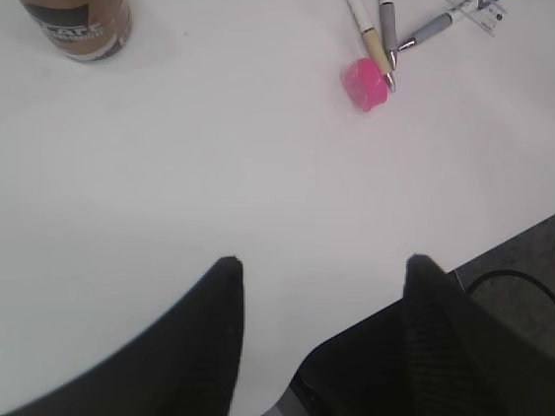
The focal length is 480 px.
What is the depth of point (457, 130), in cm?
41.6
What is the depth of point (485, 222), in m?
0.41
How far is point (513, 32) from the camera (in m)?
0.44
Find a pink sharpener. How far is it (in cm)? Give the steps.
Pixel: (362, 80)
Edge pixels: (353, 63), (376, 105)
Size in the image = √((376 − 353)² + (105 − 63)²) = 48 px
Real size ≈ 3.7 cm
Distance from the camera = focal length × real size / size in the image = 480 × 3.7 / 48 = 37.0 cm
